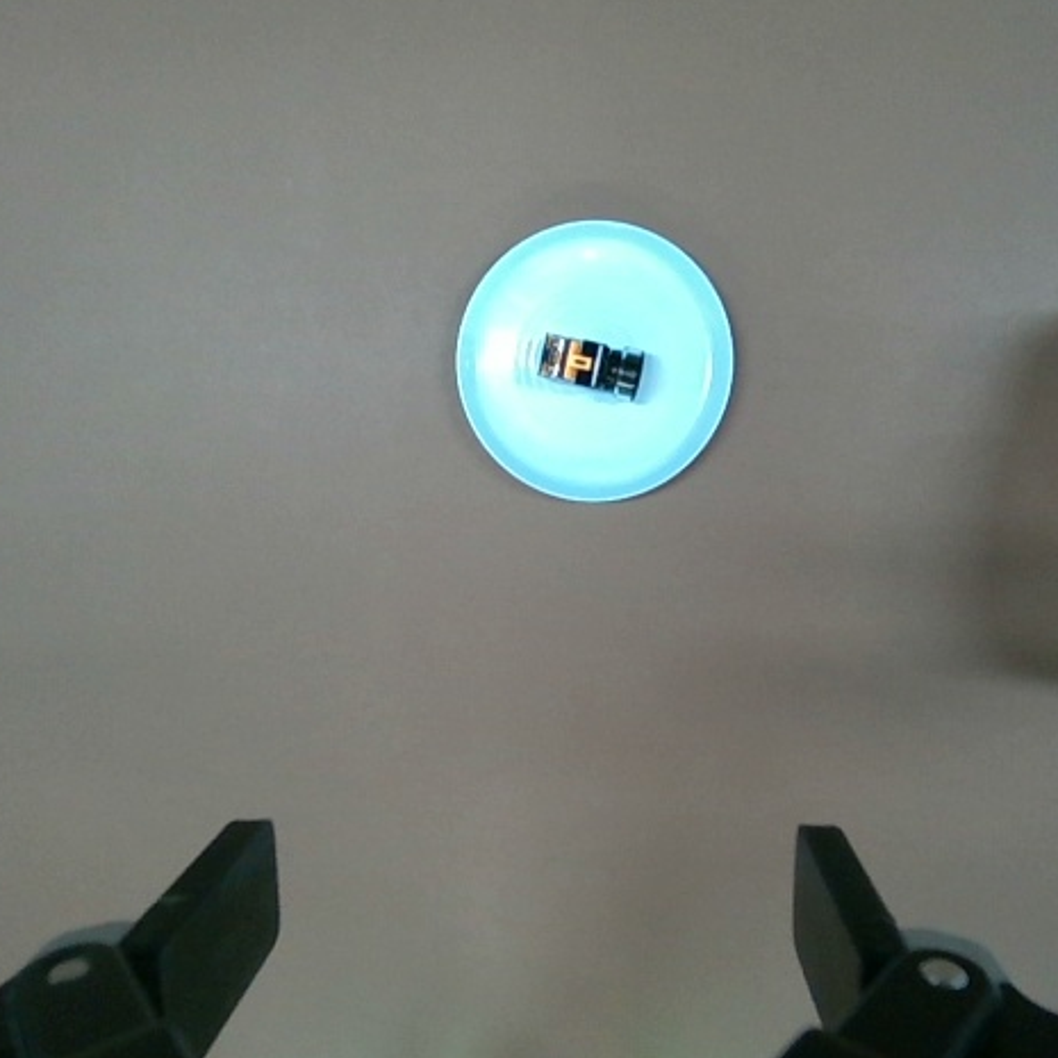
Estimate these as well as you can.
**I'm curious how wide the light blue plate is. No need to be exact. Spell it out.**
eighteen centimetres

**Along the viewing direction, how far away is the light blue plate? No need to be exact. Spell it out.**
fifty-nine centimetres

